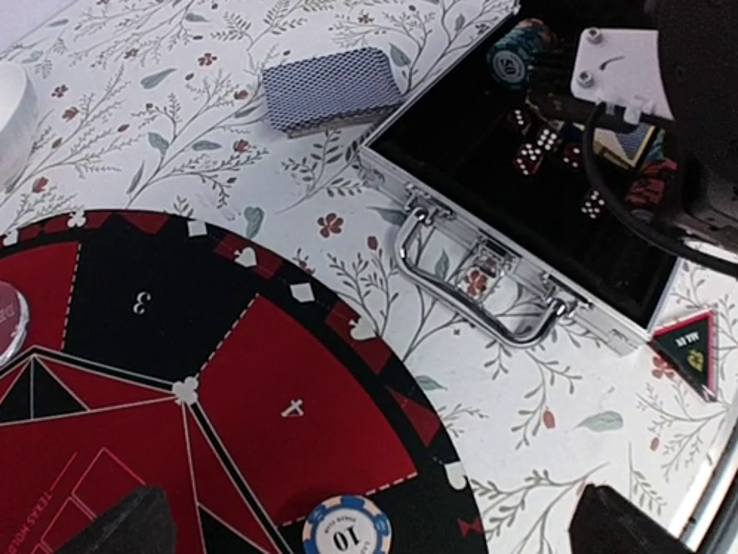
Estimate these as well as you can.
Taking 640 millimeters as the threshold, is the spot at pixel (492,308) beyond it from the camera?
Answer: no
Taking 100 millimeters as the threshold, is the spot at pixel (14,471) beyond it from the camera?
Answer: yes
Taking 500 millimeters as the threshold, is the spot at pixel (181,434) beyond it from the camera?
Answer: no
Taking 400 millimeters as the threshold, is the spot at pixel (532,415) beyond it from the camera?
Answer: no
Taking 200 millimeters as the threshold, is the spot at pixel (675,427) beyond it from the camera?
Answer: yes
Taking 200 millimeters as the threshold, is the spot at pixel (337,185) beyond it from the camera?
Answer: yes
